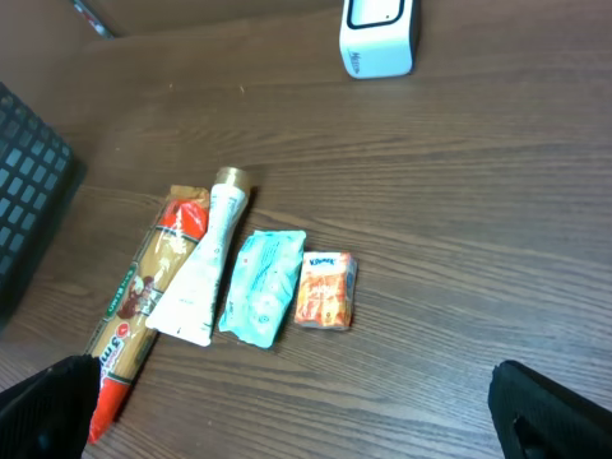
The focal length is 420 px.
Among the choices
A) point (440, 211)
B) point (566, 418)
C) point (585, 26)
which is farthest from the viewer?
point (585, 26)

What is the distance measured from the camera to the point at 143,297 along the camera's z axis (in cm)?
48.8

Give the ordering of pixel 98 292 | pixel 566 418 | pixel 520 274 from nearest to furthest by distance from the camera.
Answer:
pixel 566 418 → pixel 520 274 → pixel 98 292

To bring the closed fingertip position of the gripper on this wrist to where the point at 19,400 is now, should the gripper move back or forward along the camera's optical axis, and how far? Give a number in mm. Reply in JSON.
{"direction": "back", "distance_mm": 26}

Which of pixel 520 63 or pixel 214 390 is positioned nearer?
pixel 214 390

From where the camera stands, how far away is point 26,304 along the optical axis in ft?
2.049

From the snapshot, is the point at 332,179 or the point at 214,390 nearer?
the point at 214,390

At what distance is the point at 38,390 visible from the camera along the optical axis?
74 mm

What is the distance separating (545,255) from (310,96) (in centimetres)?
36.4

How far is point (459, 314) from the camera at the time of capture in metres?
0.376

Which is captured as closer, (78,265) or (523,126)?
(523,126)

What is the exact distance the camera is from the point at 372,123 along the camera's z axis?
1.696 feet

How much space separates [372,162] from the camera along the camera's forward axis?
489mm

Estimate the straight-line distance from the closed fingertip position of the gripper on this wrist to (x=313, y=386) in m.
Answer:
0.324

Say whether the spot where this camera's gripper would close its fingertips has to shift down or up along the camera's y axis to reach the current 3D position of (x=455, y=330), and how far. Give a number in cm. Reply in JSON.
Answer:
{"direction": "down", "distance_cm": 5.6}

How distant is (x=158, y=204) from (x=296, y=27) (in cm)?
36.3

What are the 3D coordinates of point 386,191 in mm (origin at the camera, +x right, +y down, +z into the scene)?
(90, -42, 464)

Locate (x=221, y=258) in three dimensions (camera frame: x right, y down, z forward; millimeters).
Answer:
(-97, 33, 471)

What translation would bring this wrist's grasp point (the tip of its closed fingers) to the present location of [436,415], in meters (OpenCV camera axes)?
(0.112, 0.120, 0.252)

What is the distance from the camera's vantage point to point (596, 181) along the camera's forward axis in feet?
1.254

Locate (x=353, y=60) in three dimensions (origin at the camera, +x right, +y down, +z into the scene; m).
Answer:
(0.062, -0.218, 0.533)

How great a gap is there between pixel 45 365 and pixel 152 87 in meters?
0.508

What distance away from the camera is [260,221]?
515 millimetres

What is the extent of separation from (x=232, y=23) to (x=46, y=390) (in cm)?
80.4

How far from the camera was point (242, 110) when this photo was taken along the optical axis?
0.629 meters

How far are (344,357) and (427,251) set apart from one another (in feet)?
0.432

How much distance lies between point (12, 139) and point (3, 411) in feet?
2.199
